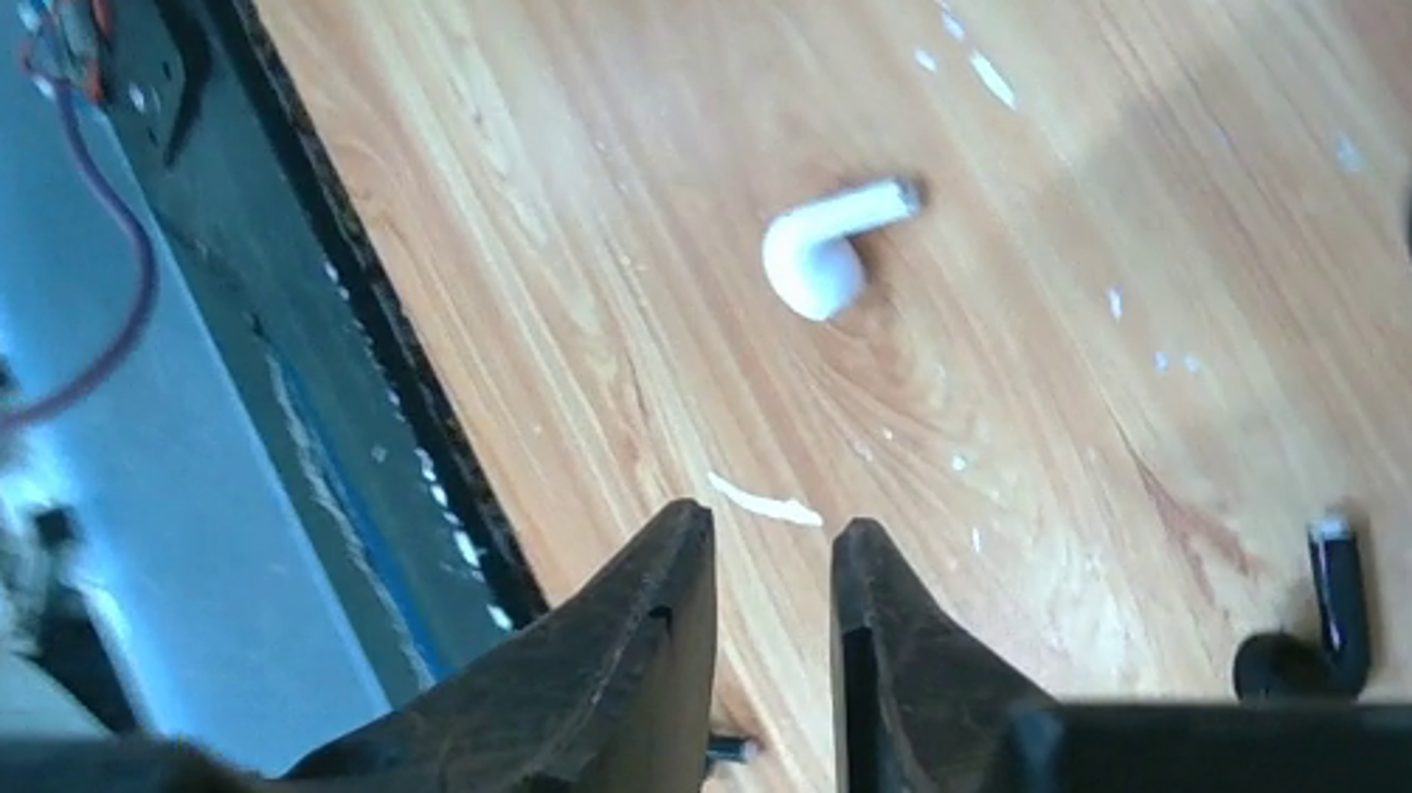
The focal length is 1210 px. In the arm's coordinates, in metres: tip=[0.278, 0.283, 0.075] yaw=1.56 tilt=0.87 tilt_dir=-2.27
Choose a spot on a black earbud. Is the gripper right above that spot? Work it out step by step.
Black earbud: pixel (1289, 665)
Where the gripper would land: (1053, 396)
Offset right in the picture: about 0.046 m
Offset up in the picture: about -0.026 m
Picture right, in the arm's axes = (cos(yaw), sin(yaw)) = (cos(1.56), sin(1.56)) = (0.011, 1.000)
Picture up, in the arm's axes = (-sin(yaw), cos(yaw)) = (-1.000, 0.011)
Move = offset right * picture right + offset up * picture up = 0.046 * (0.011, 1.000) + (-0.026) * (-1.000, 0.011) = (0.027, 0.046) m
Target = tip + move = (0.278, 0.283) + (0.027, 0.046) = (0.305, 0.329) m
Length of the move = sqrt(0.027^2 + 0.046^2) = 0.053 m
Lined up (within 0.02 m)? 0.053 >= 0.02, so no
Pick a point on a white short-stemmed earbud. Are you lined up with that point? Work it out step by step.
White short-stemmed earbud: pixel (808, 254)
Where the gripper would land: (1053, 396)
Offset right in the picture: about -0.042 m
Offset up in the picture: about 0.018 m
Picture right, in the arm's axes = (cos(yaw), sin(yaw)) = (cos(1.56), sin(1.56)) = (0.011, 1.000)
Picture up, in the arm's axes = (-sin(yaw), cos(yaw)) = (-1.000, 0.011)
Move = offset right * picture right + offset up * picture up = -0.042 * (0.011, 1.000) + 0.018 * (-1.000, 0.011) = (-0.018, -0.042) m
Target = tip + move = (0.278, 0.283) + (-0.018, -0.042) = (0.260, 0.241) m
Length of the move = sqrt((-0.018)^2 + (-0.042)^2) = 0.046 m
Lined up (within 0.02 m)? 0.046 >= 0.02, so no
